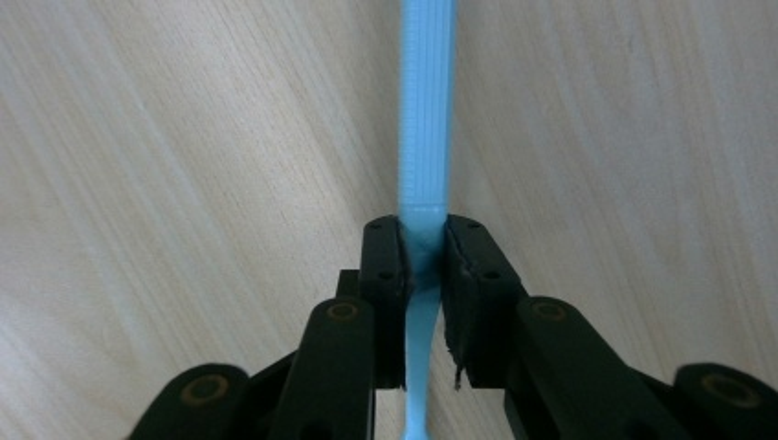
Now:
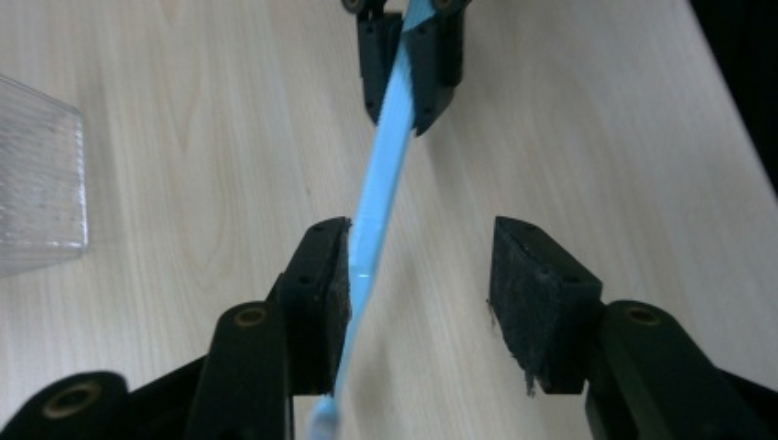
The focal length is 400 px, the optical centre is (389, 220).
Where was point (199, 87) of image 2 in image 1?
out of view
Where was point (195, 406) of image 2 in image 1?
on the gripper
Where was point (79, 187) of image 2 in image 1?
out of view
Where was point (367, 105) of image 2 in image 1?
moved
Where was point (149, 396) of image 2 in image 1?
on the gripper
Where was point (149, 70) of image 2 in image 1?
out of view
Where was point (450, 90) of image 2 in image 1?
moved
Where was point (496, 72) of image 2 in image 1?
out of view
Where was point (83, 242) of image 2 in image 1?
out of view
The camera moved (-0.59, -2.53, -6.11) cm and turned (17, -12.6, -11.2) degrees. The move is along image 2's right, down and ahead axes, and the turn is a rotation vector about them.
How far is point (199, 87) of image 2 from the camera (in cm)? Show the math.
Match in image 1: out of view, so can't triangulate
Estimated depth ≈ 22.5 cm
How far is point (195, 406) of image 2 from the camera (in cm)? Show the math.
Match in image 1: it moves with the camera, so can't triangulate
Estimated depth ≈ 4.8 cm
